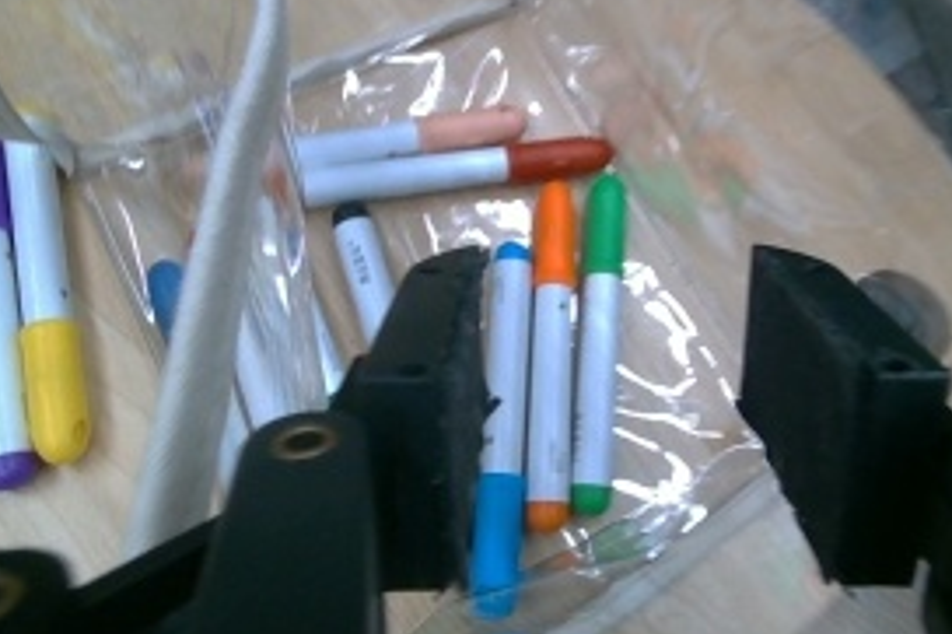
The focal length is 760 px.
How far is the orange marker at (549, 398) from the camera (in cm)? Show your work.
Actual size: about 13.1 cm
Edge pixels: (546, 531), (556, 184)
Size in the image = sqrt((556 - 546)^2 + (531 - 184)^2) = 347 px
Depth = focal length * actual size / size in the image = 760 * 13.1 / 347 = 28.7 cm
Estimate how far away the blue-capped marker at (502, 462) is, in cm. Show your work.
Actual size: about 13.2 cm
Edge pixels: (492, 618), (517, 244)
Size in the image = sqrt((517 - 492)^2 + (618 - 244)^2) = 375 px
Depth = focal length * actual size / size in the image = 760 * 13.2 / 375 = 26.8 cm
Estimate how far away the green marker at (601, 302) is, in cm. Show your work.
Actual size: about 13.0 cm
Edge pixels: (591, 513), (607, 177)
Size in the image = sqrt((607 - 591)^2 + (513 - 177)^2) = 336 px
Depth = focal length * actual size / size in the image = 760 * 13.0 / 336 = 29.4 cm
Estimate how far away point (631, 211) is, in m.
0.33
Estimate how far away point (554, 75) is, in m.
0.35
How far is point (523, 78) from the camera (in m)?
0.34
